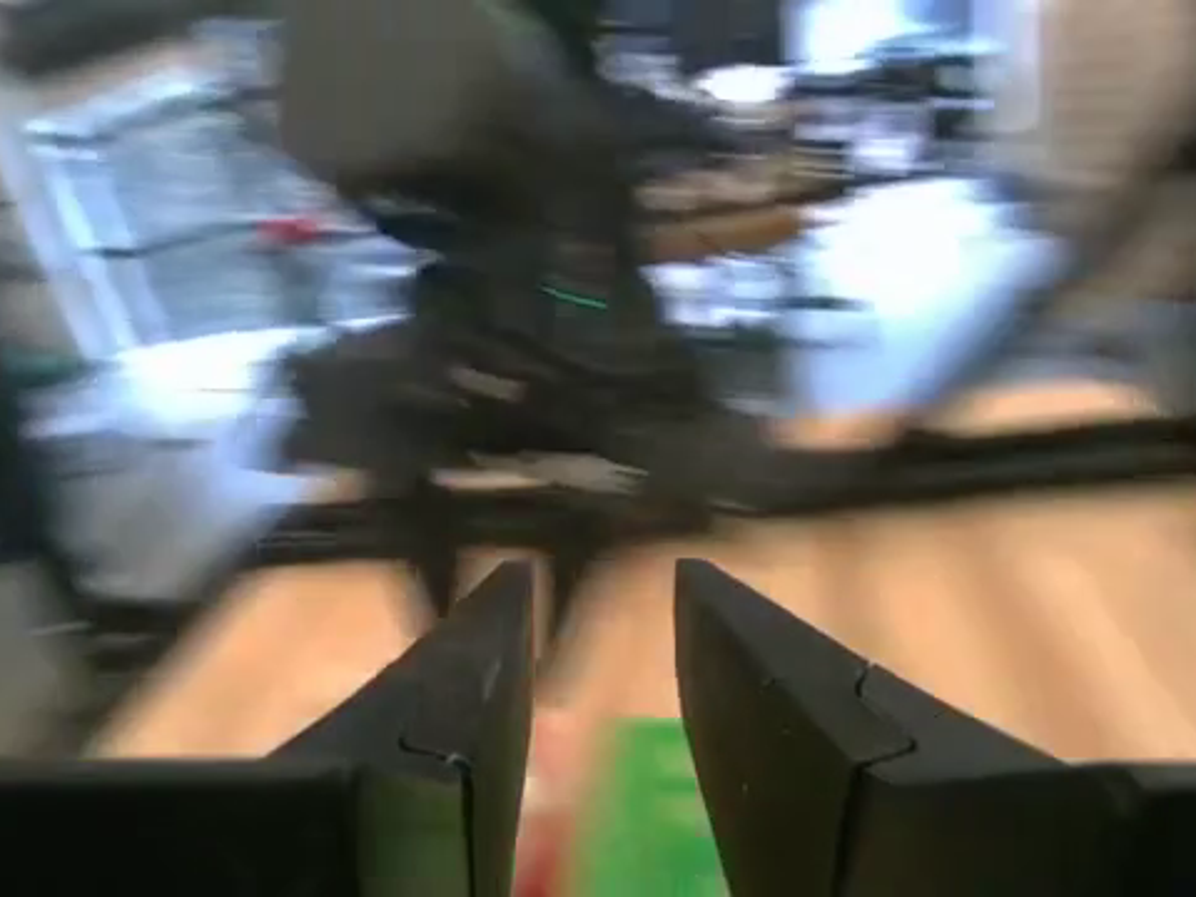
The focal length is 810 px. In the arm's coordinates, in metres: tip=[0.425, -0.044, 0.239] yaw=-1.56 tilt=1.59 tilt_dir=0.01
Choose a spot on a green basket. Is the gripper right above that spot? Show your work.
Green basket: at (644, 850)
Going straight down, the gripper lands: below the image
Error right in the image ≈ -0.012 m
Error up in the image ≈ 0.161 m
Image right, in the arm's axes = (cos(yaw), sin(yaw)) = (cos(-1.56), sin(-1.56)) = (0.011, -1.000)
Image up, in the arm's axes = (-sin(yaw), cos(yaw)) = (1.000, 0.011)
Move = error right × image right + error up × image up = -0.012 × (0.011, -1.000) + 0.161 × (1.000, 0.011) = (0.161, 0.014) m
Goal = tip + move = (0.425, -0.044) + (0.161, 0.014) = (0.586, -0.030) m
Distance to move = √(0.161² + 0.014²) = 0.162 m
Lined up (within 0.02 m)? 0.162 ≥ 0.02, so no
